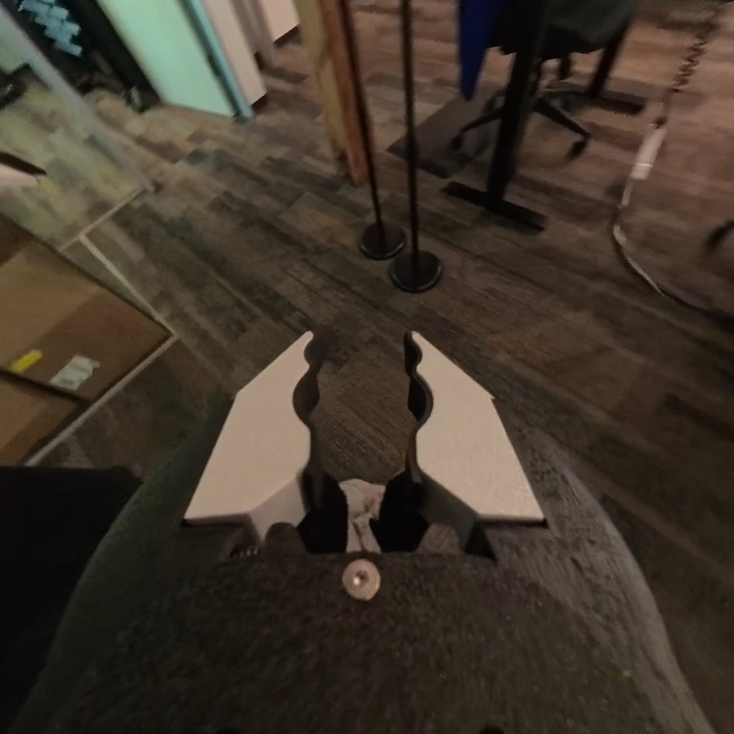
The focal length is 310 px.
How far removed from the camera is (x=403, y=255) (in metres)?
1.52

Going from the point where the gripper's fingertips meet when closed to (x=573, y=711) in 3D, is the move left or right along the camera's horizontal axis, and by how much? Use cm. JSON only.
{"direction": "right", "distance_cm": 2.6}

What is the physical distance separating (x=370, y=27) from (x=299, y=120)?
1366 millimetres

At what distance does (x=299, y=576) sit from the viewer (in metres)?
0.05

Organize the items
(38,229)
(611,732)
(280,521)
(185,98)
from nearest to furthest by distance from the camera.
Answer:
(611,732) < (280,521) < (38,229) < (185,98)

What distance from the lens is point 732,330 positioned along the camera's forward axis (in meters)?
1.14

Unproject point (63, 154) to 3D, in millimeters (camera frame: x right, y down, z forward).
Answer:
(-2616, -1835, 2655)

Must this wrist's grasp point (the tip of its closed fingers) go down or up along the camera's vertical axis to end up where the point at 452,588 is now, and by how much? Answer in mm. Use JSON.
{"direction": "down", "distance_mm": 50}

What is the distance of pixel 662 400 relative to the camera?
107.8cm

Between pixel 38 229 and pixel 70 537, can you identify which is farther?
pixel 38 229

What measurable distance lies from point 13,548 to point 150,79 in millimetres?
3836

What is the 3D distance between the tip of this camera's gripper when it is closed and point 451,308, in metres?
1.30

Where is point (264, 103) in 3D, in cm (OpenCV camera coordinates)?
(-80.8, -208.0, 243.3)

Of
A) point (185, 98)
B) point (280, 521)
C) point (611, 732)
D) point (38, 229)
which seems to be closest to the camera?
point (611, 732)

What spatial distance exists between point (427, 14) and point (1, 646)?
4.04 meters

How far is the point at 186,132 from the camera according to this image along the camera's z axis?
245.1 centimetres

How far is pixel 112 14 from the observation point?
222.4 centimetres

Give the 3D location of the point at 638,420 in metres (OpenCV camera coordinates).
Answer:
(0.939, 0.184, 1.065)

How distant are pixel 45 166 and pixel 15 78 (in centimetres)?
249.7

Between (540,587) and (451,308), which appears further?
(451,308)

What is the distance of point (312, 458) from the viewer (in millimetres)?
75

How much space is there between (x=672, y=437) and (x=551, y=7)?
5.674 feet

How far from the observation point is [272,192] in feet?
6.40

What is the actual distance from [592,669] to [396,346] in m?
1.31

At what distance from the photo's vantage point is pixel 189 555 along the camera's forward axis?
0.185ft

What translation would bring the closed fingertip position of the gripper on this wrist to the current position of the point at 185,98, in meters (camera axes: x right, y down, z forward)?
(-1.495, -2.204, 2.392)
